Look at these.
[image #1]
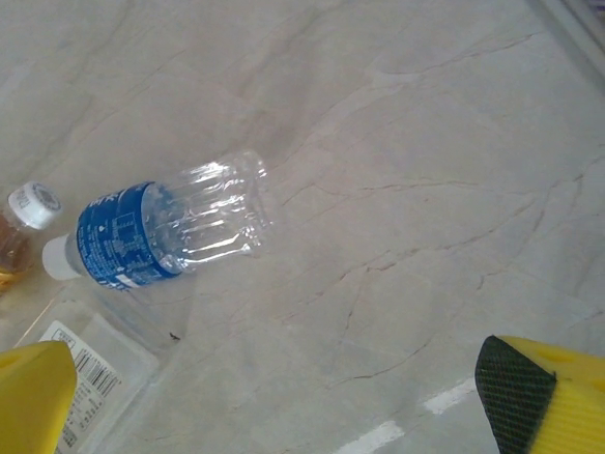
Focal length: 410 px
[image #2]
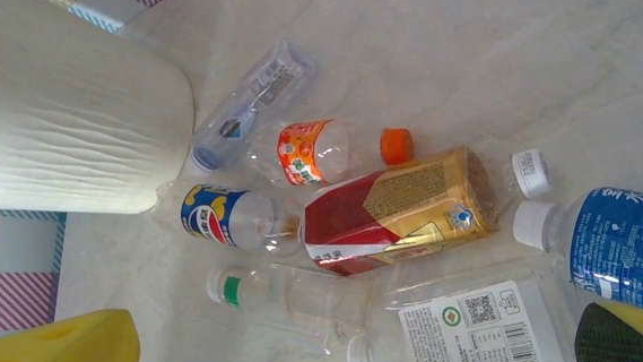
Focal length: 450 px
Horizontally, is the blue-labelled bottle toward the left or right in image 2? right
